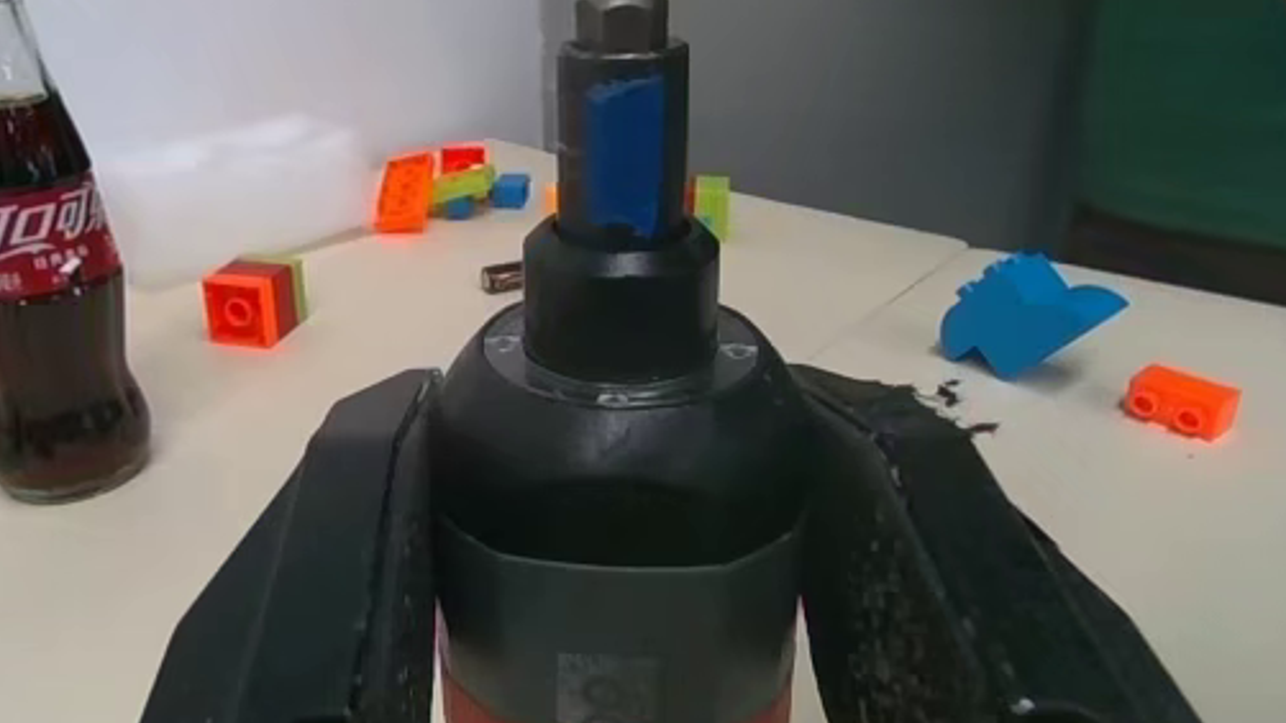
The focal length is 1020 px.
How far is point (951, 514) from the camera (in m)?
0.069
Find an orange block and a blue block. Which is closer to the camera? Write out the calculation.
Orange block: at (1195, 406), depth ≈ 37.8 cm
Blue block: at (1018, 316), depth ≈ 41.6 cm
Comparison: 37.8 < 41.6
Closer: orange block
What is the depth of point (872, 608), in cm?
7.3
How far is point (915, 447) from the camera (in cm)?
7.6
